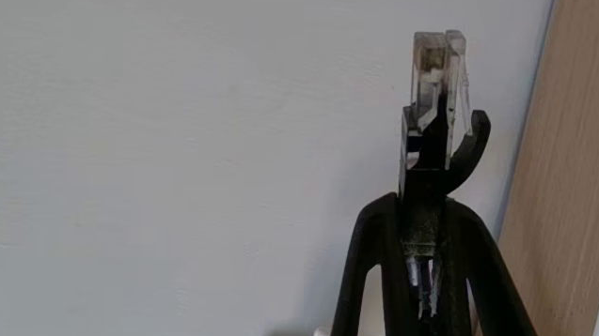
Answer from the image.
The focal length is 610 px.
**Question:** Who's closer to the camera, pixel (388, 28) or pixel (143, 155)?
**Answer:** pixel (143, 155)

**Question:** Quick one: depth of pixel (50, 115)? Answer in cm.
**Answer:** 36.2 centimetres

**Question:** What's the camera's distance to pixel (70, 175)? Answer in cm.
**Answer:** 36.7 centimetres

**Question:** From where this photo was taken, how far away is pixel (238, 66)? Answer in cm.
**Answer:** 40.4 centimetres

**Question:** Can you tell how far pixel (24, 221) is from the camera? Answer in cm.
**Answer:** 35.8 centimetres

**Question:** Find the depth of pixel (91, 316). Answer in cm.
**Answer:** 37.4 centimetres

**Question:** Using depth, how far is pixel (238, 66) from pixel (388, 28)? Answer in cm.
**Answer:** 11.8 centimetres

